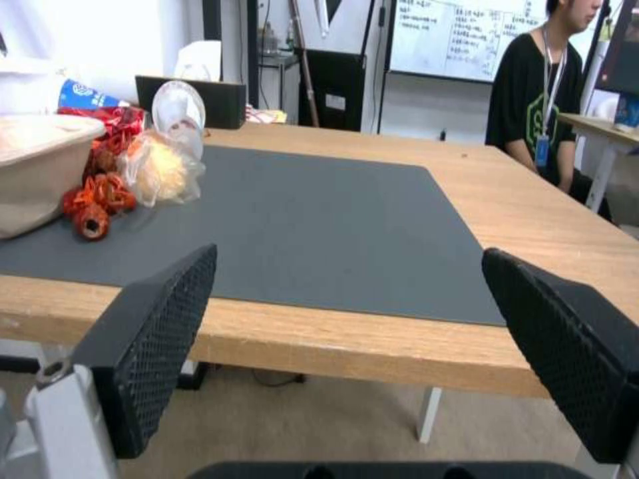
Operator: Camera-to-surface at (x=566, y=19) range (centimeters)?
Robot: 147.7
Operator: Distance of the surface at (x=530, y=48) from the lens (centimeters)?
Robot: 157.0
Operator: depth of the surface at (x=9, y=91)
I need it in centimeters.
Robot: 48.9
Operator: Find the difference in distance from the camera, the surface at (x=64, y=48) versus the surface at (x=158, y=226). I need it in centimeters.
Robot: 44.2
